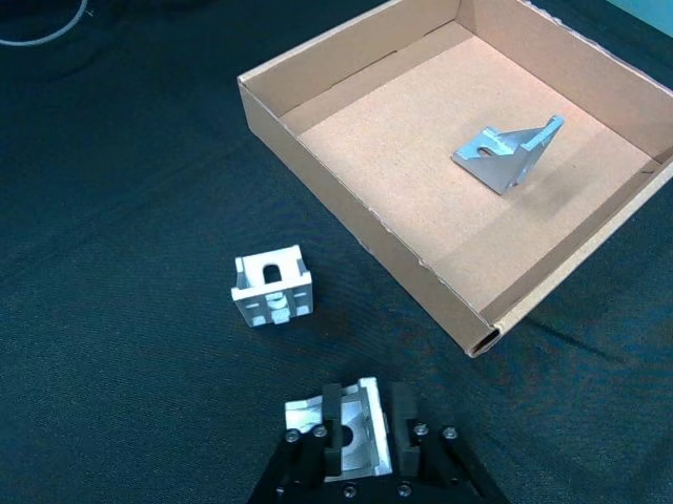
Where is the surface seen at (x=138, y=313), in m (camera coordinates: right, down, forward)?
(-0.103, 0.032, 0.215)

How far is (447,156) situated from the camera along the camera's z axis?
0.877ft

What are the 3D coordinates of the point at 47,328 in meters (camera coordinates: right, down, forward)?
(-0.147, 0.039, 0.210)

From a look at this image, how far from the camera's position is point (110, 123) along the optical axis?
10.77 inches

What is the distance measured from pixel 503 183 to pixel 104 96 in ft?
0.891

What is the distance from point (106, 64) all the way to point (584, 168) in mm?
340

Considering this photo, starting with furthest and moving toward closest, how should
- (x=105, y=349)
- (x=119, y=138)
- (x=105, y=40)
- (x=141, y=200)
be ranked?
(x=105, y=40), (x=119, y=138), (x=141, y=200), (x=105, y=349)

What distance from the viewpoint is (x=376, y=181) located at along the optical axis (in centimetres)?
25.6

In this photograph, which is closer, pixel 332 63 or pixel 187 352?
pixel 187 352

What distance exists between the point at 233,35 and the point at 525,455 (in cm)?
33.7

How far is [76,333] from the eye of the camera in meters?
0.209

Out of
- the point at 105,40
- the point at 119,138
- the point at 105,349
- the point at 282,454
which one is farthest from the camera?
the point at 105,40

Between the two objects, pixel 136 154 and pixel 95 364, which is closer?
pixel 95 364

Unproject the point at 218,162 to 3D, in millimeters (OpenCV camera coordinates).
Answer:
(-74, -57, 262)

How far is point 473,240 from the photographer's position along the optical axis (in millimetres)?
239

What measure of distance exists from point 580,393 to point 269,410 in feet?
0.503

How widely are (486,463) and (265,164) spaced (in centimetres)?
20.4

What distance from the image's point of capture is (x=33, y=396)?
195mm

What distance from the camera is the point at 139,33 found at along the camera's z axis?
1.036 ft

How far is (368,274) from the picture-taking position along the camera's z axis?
0.752 ft

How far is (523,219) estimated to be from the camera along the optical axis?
0.247 m

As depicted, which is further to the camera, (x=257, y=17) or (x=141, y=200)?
(x=257, y=17)

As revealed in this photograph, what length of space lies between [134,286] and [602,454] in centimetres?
24.7
